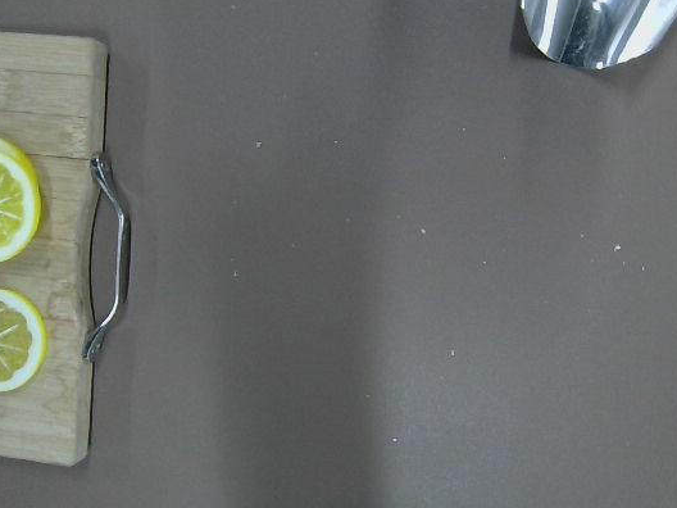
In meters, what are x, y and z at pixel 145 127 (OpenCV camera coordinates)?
(-0.108, -0.071, 0.340)

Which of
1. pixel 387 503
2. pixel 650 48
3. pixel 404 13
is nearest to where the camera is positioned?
pixel 650 48

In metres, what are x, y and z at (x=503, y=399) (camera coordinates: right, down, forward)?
(0.091, 0.080, 0.323)

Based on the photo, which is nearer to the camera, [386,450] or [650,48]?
[650,48]

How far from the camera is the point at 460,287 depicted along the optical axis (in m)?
0.32

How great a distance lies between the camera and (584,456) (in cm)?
31.9

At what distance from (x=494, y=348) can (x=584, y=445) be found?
0.238 ft

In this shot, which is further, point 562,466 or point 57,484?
point 57,484

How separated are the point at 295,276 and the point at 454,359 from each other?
100 mm

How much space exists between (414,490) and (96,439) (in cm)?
19.0

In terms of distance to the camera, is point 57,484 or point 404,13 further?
point 57,484

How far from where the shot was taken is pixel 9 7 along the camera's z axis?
346 millimetres

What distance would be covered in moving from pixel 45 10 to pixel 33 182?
0.10m

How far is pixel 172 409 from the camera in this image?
350 mm

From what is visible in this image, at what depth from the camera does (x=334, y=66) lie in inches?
12.71

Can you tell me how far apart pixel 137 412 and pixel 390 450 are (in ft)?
0.49

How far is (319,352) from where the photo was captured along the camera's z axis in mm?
336

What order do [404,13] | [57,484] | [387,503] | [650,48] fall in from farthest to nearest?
1. [57,484]
2. [387,503]
3. [404,13]
4. [650,48]

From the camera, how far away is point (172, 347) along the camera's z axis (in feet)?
1.14

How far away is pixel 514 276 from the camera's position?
31.7 cm

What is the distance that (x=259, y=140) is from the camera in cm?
33.2

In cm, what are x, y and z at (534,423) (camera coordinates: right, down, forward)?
(10.8, 9.4, 32.1)

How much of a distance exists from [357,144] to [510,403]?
0.544 ft
